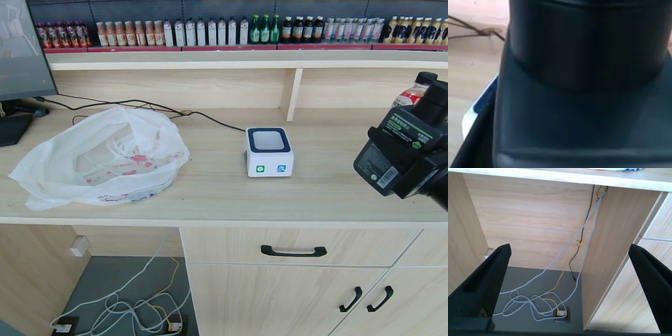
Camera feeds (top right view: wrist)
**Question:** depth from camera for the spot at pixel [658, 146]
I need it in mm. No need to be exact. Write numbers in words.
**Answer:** sixty-one millimetres

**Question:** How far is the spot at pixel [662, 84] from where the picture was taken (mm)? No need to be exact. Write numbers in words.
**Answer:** seventy-three millimetres

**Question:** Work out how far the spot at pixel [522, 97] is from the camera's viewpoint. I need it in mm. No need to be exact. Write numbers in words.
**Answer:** sixty-eight millimetres

